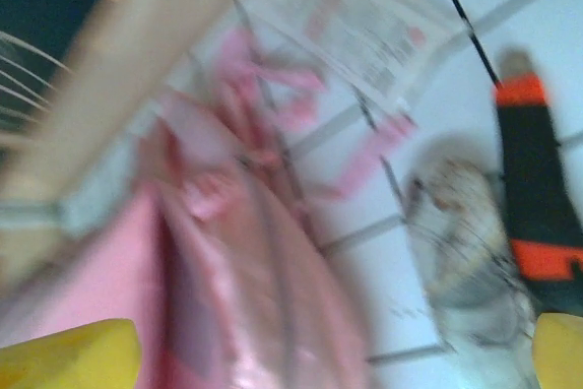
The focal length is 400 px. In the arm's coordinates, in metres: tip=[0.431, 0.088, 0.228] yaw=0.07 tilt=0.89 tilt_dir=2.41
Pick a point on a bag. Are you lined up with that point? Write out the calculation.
Bag: pixel (244, 287)
Spot straight below the gripper: (541, 275)
Gap right in the picture ≈ -0.177 m
Gap up in the picture ≈ -0.010 m
Picture right, in the arm's axes = (cos(yaw), sin(yaw)) = (cos(0.07), sin(0.07)) = (0.998, 0.070)
Picture up, in the arm's axes = (-sin(yaw), cos(yaw)) = (-0.070, 0.998)
Move = gap right × picture right + gap up × picture up = -0.177 × (0.998, 0.070) + (-0.010) × (-0.070, 0.998) = (-0.176, -0.022) m
Target = tip + move = (0.431, 0.088) + (-0.176, -0.022) = (0.255, 0.066) m
Distance to move = √((-0.176)² + (-0.022)²) = 0.177 m
Lined up (within 0.02 m)? 0.177 ≥ 0.02, so no
